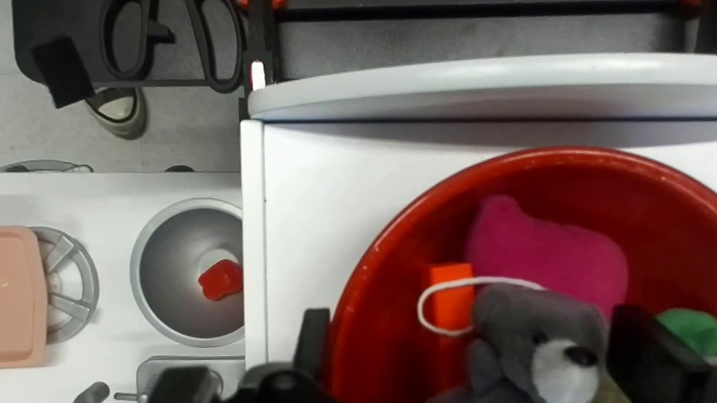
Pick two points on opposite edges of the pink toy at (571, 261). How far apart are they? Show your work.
True span: about 6.2 cm
Edges: (470, 229), (628, 280)
Span in the image = sqrt((628 - 470)^2 + (280 - 229)^2) = 166 px
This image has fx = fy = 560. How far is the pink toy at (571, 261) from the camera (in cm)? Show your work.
Depth = focal length * true span / span in the image = 560 * 6.2 / 166 = 20.9 cm
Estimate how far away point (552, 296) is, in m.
0.18
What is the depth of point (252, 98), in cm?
21.8
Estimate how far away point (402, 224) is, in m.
0.18
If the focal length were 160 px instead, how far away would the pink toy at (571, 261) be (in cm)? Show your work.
Depth = focal length * true span / span in the image = 160 * 6.2 / 166 = 6.0 cm
